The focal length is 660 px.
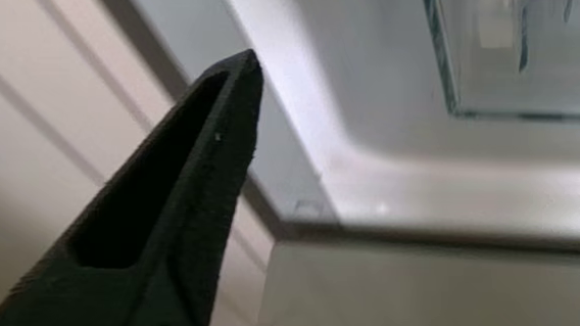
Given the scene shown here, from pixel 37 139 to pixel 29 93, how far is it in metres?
0.043

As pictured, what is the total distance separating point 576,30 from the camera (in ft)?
0.736

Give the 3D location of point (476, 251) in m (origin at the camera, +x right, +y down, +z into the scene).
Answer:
(0.076, 0.037, 0.267)

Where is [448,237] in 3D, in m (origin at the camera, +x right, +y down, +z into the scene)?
(0.067, 0.031, 0.276)

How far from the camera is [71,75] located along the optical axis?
0.929 ft

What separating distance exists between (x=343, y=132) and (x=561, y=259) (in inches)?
3.99

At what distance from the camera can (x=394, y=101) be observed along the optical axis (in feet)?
0.773

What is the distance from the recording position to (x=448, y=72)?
23.0 cm

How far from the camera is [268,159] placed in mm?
266

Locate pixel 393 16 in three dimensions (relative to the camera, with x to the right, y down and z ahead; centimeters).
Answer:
(3.3, -4.7, 20.7)

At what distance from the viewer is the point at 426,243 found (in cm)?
27.9

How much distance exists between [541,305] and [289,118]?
0.120 meters

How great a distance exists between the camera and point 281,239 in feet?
0.969

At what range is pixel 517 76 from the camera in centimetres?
23.3

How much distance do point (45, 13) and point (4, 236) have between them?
25.8cm

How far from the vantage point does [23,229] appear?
453mm

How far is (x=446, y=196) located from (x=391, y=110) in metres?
0.045

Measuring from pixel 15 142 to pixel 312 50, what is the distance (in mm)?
192
